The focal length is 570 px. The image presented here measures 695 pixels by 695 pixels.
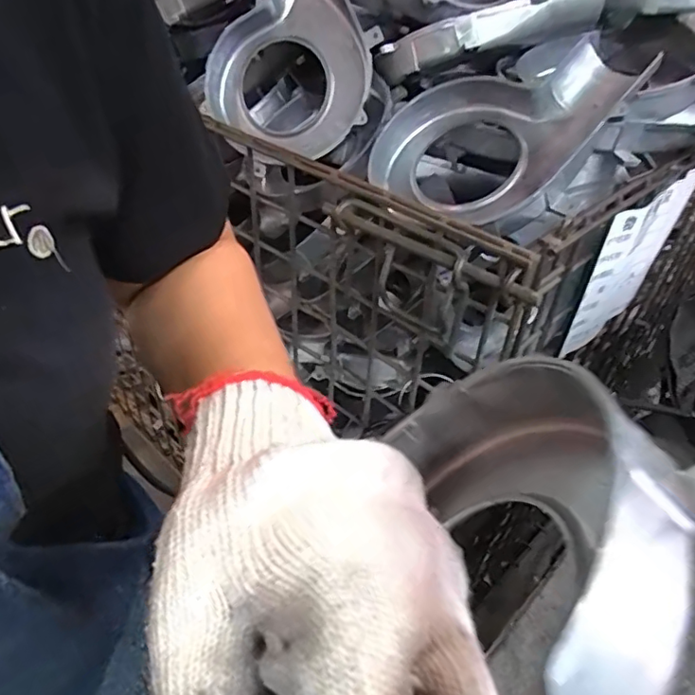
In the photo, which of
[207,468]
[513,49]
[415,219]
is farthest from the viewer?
[513,49]

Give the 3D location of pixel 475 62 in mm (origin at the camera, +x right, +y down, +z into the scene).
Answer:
(133, -295, 585)

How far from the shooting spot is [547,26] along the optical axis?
20.08 inches

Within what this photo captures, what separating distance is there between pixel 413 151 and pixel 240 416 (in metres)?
0.359

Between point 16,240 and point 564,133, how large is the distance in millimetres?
405

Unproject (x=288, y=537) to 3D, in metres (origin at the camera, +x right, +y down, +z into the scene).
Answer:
(-0.015, 0.048, 0.142)

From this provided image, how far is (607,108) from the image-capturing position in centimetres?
42.2

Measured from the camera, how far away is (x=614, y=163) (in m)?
0.466

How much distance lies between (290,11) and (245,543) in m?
0.527

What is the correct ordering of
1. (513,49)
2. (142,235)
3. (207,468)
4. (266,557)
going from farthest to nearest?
1. (513,49)
2. (142,235)
3. (207,468)
4. (266,557)

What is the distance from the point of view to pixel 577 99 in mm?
438

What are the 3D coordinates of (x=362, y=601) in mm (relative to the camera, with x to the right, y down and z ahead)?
(3, 58, 128)

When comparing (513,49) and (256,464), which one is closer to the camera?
(256,464)

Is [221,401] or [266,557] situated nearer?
[266,557]

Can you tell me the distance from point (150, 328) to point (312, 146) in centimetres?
34.0

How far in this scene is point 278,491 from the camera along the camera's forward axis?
0.499 feet

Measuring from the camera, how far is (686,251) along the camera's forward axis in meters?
0.776

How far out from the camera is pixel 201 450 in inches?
7.28

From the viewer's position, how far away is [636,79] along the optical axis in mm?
406

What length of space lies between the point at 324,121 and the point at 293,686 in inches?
20.23

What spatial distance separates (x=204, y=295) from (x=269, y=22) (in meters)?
0.370

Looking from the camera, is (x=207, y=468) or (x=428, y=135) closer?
(x=207, y=468)

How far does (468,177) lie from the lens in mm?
564
